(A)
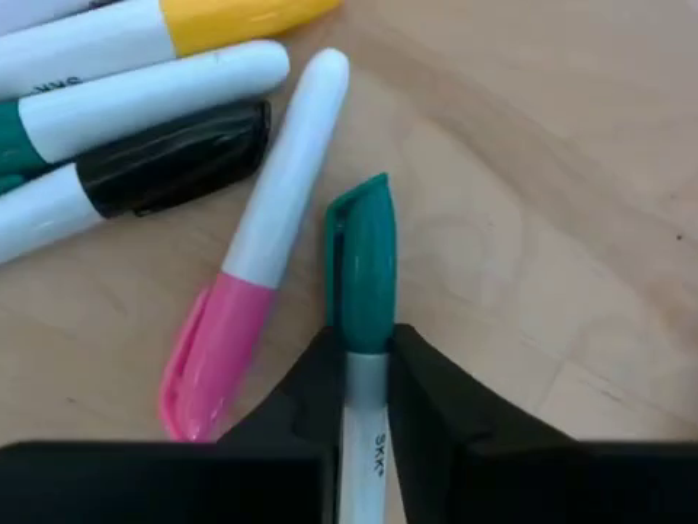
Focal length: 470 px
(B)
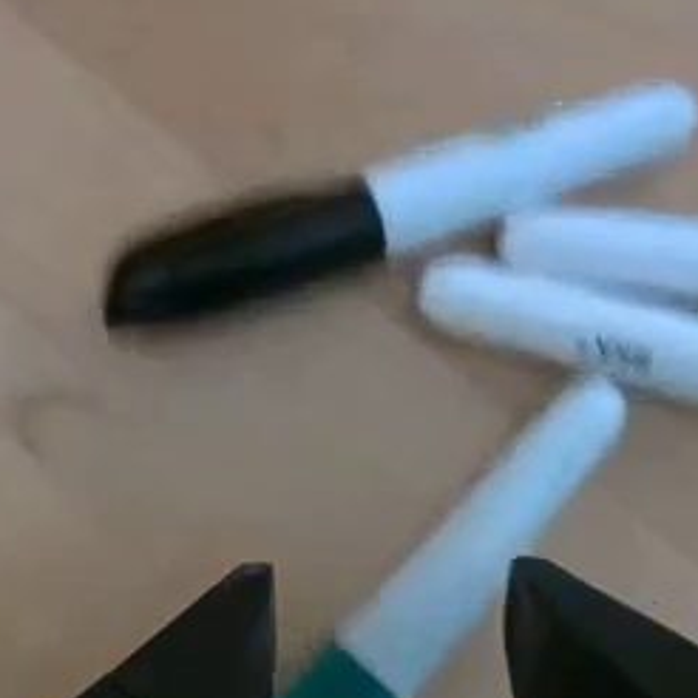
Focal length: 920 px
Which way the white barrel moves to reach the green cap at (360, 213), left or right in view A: right.
